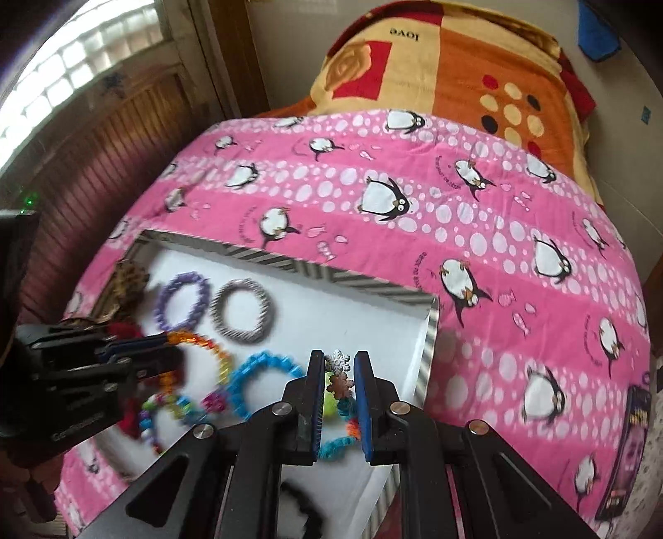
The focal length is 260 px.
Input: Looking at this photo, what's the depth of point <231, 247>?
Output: 205 mm
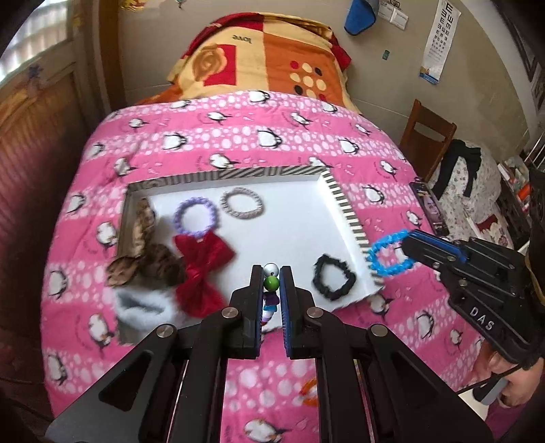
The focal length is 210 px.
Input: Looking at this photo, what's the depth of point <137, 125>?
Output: 364 mm
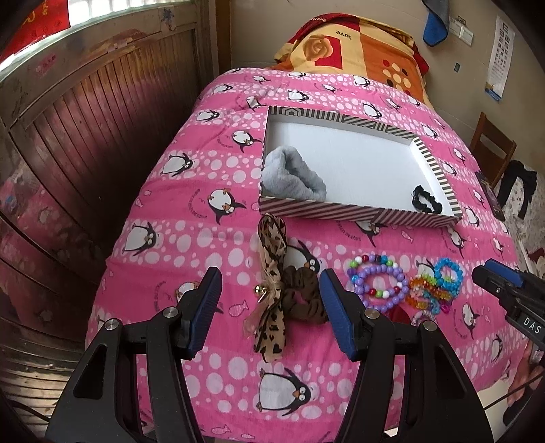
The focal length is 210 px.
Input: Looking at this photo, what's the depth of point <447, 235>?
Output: 256 mm
